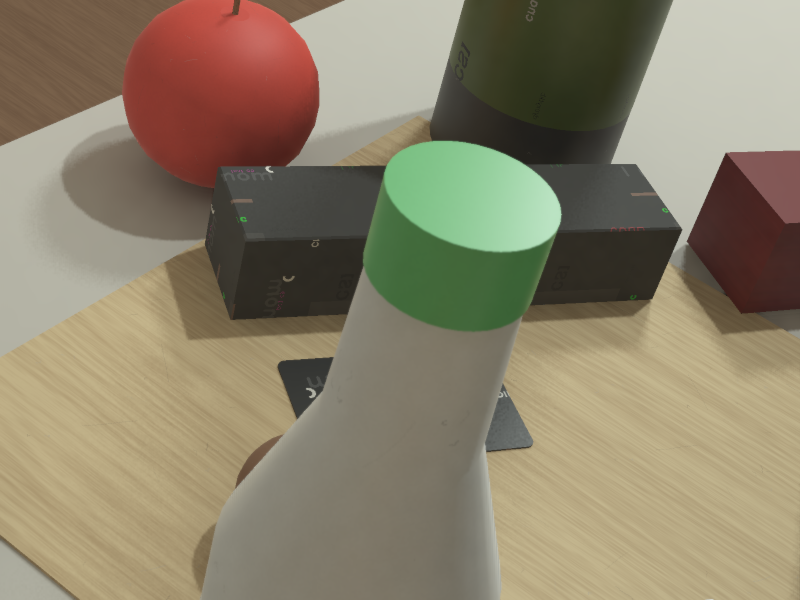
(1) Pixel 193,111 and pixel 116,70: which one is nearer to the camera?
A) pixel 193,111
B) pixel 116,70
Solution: A
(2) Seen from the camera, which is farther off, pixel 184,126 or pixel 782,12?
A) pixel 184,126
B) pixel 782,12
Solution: B
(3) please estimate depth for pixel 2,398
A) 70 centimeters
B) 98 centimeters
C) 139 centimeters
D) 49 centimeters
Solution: D
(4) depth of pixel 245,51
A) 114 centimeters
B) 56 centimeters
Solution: B
